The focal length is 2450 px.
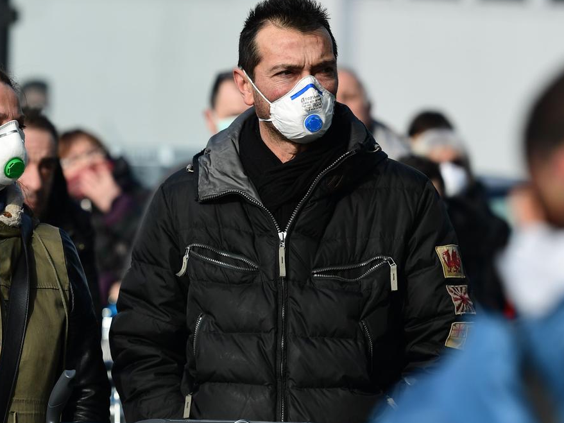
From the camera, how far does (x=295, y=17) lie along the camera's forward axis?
8117 mm

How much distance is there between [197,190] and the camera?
7.74 metres

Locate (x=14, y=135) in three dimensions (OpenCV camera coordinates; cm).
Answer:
(-85, -24, 774)

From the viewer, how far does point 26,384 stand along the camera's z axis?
285 inches

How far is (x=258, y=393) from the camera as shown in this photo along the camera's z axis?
7134 millimetres

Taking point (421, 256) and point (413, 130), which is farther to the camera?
point (413, 130)

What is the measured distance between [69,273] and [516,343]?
4325 millimetres

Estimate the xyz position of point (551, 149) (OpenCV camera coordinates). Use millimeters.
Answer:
(400, -92, 3628)

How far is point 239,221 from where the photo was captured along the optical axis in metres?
7.55

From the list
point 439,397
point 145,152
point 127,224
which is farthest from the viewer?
point 145,152

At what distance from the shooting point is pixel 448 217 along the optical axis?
25.8ft

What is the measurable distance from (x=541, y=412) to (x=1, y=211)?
4439 millimetres

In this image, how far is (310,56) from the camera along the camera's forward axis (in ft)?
26.1

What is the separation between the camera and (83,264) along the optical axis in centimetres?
1137

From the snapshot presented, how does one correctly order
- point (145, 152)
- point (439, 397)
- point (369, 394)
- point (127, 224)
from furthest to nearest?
point (145, 152) > point (127, 224) > point (369, 394) > point (439, 397)

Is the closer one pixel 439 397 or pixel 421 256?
pixel 439 397

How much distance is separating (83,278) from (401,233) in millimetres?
1075

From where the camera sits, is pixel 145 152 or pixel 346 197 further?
pixel 145 152

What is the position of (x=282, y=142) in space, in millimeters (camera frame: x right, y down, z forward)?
(0, -224, 7965)

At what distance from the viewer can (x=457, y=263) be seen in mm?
7635

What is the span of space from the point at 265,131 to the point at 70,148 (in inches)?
287

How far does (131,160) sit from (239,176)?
79.5 ft

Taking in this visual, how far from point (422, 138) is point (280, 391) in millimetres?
8802
